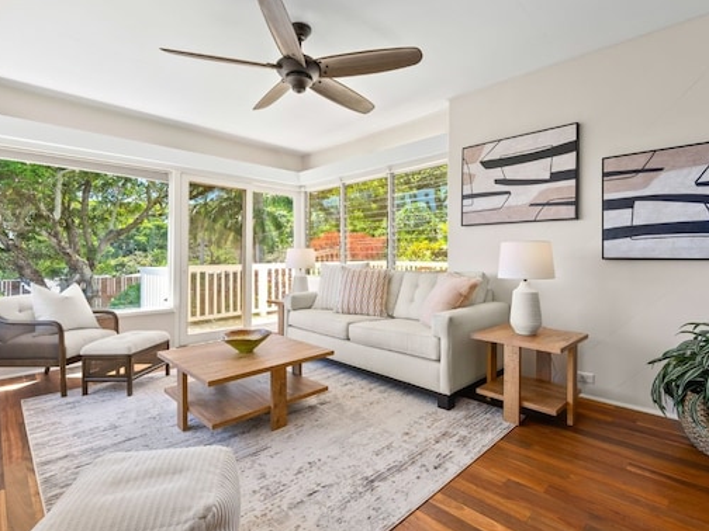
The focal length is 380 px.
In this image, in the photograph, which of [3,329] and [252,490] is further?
[3,329]

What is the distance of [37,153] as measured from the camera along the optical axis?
3830 mm

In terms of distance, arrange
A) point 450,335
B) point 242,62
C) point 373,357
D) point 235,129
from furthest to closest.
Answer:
1. point 235,129
2. point 373,357
3. point 450,335
4. point 242,62

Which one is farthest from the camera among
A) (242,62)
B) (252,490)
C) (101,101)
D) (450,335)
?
(101,101)

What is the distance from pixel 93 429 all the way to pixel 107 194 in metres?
2.79

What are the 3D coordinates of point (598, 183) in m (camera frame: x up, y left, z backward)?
(0.61, -1.82, -2.70)

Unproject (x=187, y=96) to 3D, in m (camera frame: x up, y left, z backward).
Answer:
(1.58, 1.54, -3.55)

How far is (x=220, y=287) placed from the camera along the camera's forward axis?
5037 mm

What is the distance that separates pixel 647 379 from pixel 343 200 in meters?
3.85

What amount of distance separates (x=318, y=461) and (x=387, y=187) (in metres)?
3.30

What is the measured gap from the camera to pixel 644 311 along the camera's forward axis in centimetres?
253

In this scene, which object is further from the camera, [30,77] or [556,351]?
[30,77]

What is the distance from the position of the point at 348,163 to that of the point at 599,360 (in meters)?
3.44

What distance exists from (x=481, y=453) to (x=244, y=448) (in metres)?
1.33

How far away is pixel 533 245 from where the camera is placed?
2.50 meters

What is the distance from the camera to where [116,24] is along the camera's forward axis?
2.47 meters

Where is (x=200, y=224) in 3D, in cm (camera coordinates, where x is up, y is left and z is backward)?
(53, 192, -484)

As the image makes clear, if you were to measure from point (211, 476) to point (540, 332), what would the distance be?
2.24 m

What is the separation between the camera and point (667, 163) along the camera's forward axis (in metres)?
2.38

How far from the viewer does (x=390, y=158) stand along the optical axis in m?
4.31

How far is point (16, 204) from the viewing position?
149 inches

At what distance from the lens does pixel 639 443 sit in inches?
83.8

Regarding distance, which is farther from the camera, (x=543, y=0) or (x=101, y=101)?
(x=101, y=101)
